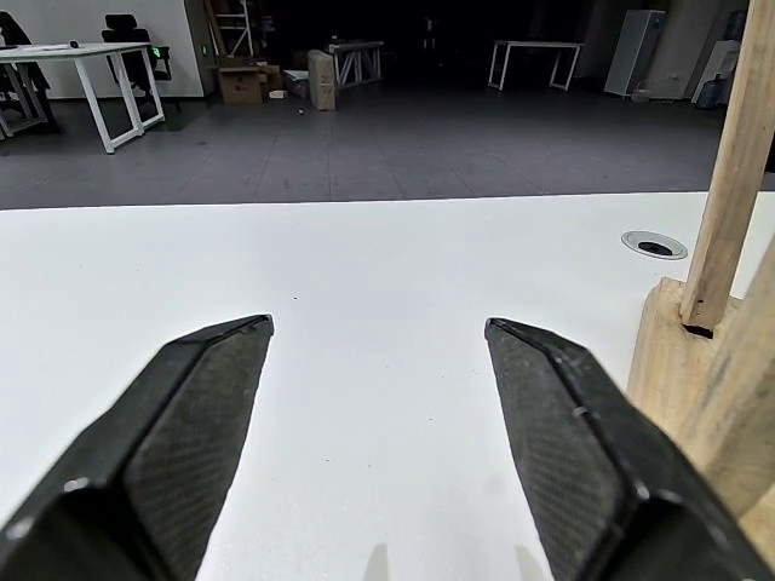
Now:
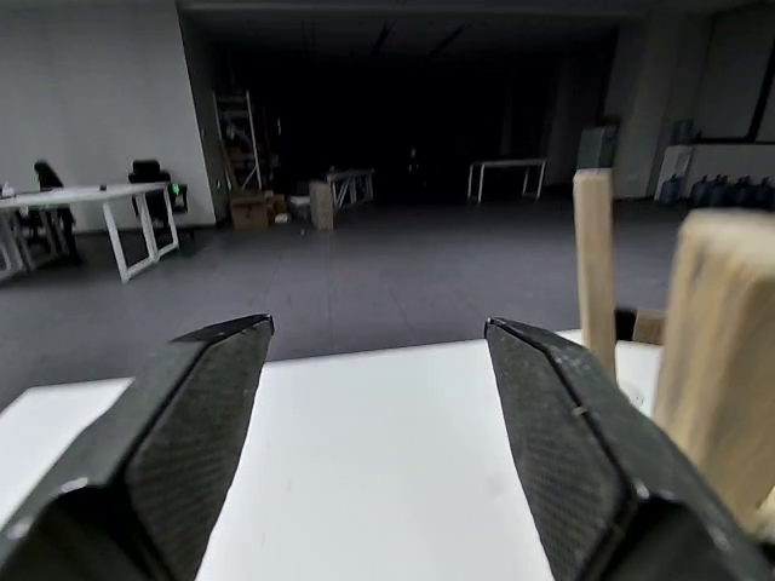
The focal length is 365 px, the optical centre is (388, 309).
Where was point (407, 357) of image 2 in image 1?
[424, 202]
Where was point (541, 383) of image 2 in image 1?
on the gripper
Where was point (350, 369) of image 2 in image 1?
[360, 208]
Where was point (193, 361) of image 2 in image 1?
on the gripper
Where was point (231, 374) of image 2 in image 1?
on the gripper
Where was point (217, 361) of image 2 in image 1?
on the gripper
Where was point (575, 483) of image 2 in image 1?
on the gripper
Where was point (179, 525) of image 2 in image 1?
on the gripper
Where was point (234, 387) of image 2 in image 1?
on the gripper
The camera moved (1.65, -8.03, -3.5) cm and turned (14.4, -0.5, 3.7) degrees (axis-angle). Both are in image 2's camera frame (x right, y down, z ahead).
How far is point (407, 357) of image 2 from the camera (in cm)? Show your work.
Same point in image 1: (424, 202)
Lens distortion: small
Without the rotation = (424, 202) rotated by (-14.4, 0.5, -3.7) degrees = (422, 294)
Disparity in y = 294 - 357 = -63 px
Pixels from centre = 294 - 309 = -15 px
Depth = (focal length * move down - pixels from centre * move ahead) / disparity = (365 * (-8.03) - (-15) * (-3.5)) / (-63) = (-2930.95 - 52.5) / (-63) = -2983.45 / (-63) = 47.4 cm
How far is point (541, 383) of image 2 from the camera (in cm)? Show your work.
Same point in image 1: it moves with the camera, so can't triangulate
Depth ~ 7.0 cm
